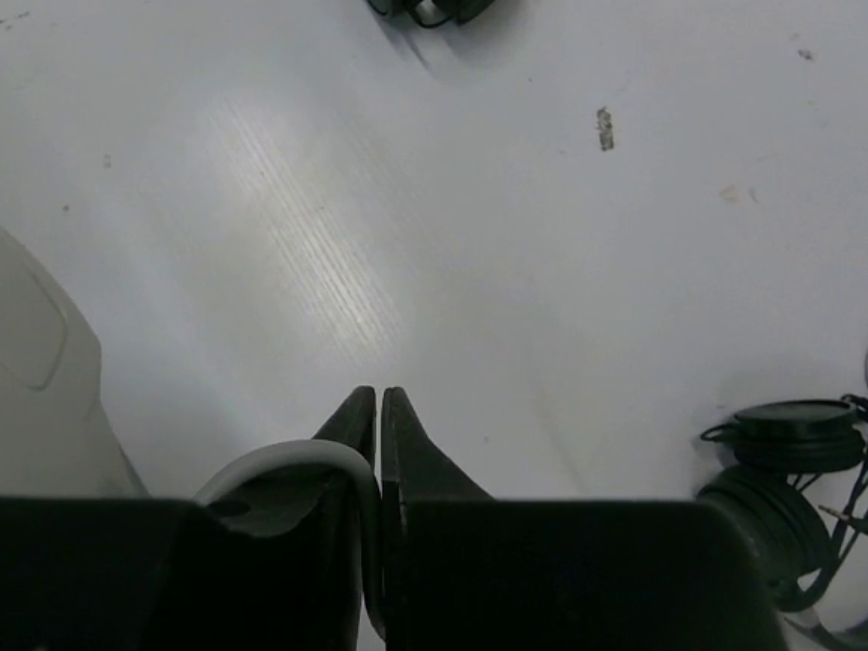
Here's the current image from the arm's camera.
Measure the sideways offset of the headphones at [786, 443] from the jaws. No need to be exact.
right: 9 inches
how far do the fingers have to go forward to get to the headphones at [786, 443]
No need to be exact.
3 inches
